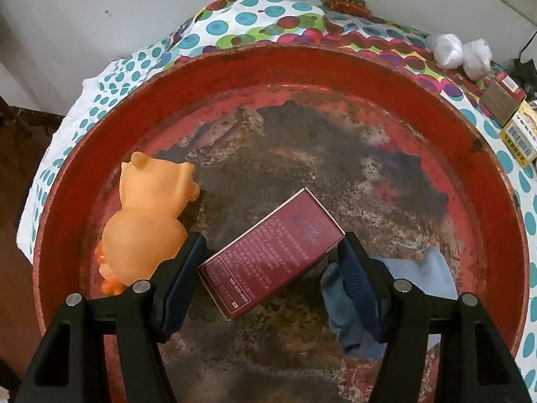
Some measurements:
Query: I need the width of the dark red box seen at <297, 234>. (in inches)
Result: ~1.2 inches
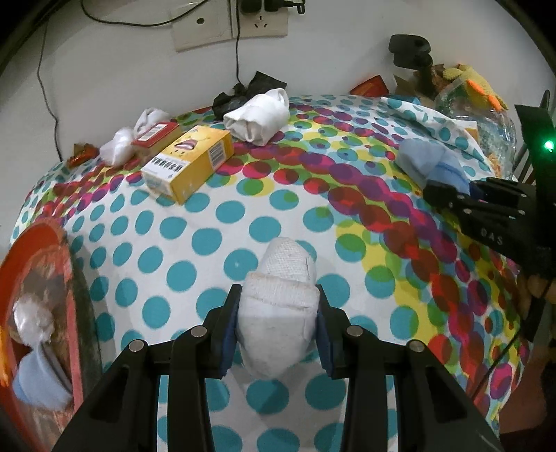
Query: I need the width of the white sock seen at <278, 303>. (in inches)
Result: ~1.4 inches
